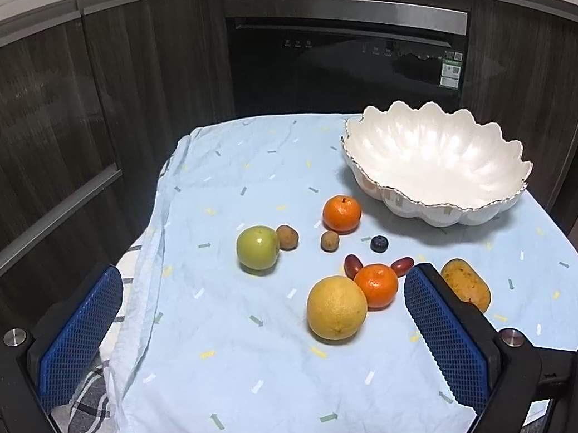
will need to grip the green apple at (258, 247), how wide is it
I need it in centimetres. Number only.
4.5
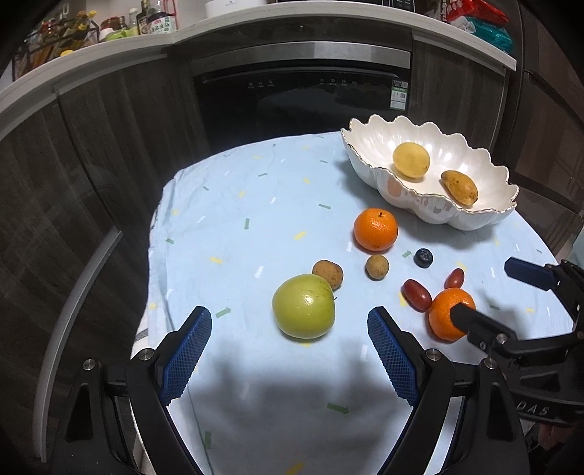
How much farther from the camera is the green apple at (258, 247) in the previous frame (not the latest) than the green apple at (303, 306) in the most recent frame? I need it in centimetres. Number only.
19.8
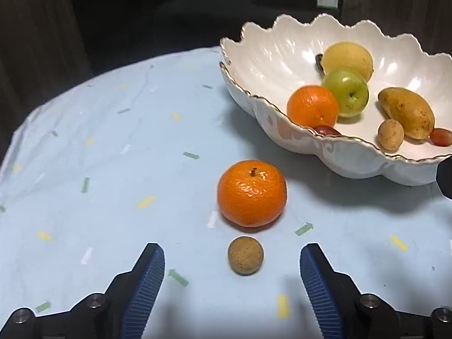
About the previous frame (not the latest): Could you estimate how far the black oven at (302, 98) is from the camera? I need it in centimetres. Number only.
49.3
